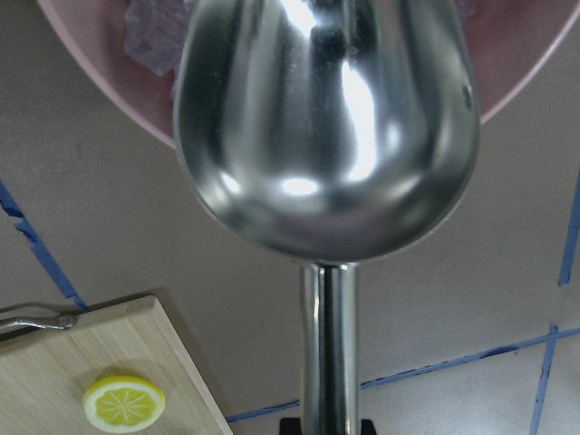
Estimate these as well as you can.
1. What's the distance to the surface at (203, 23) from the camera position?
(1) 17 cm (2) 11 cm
2
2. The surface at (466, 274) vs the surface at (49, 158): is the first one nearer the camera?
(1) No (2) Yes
1
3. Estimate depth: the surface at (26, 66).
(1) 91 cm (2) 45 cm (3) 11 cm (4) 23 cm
4
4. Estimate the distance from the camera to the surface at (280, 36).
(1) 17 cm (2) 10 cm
2
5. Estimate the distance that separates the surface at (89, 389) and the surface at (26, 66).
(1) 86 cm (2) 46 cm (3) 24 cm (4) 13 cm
3
